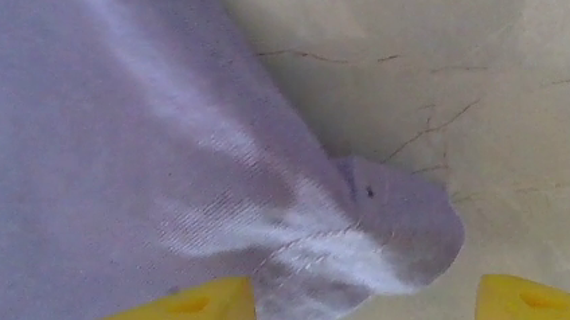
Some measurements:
### What's the depth to the cloth @ (124, 162)?
around 10.4 centimetres

### Could you tell me the side and height adjustment to line the gripper up with the cloth @ (124, 162)?
left 4.7 centimetres / up 1.6 centimetres

